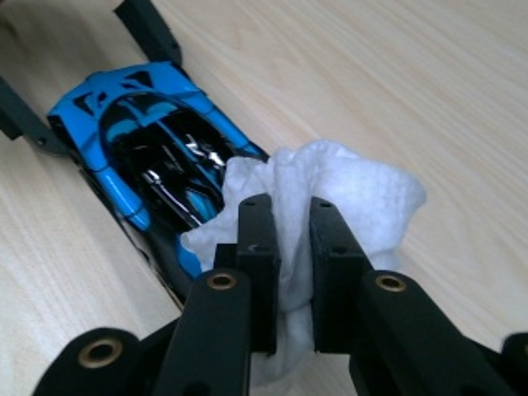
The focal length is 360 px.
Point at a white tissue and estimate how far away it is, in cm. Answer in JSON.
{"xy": [376, 193], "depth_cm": 10.3}
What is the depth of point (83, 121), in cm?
15.7
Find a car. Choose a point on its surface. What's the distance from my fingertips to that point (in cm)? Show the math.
Where the fingertips would meet: at (276, 218), depth ≈ 11.2 cm
Car: at (151, 140), depth ≈ 15.0 cm
Forward = object depth - fingertip depth = 15.0 - 11.2 = 3.8 cm
Right of the fingertips ≈ -4.9 cm
Down from the fingertips ≈ -3.0 cm
Distance = √(forward² + right² + down²) = √(3.8² + (-4.9)² + (-3.0)²) = 6.9 cm
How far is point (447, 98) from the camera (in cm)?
21.4
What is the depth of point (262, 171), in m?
0.10
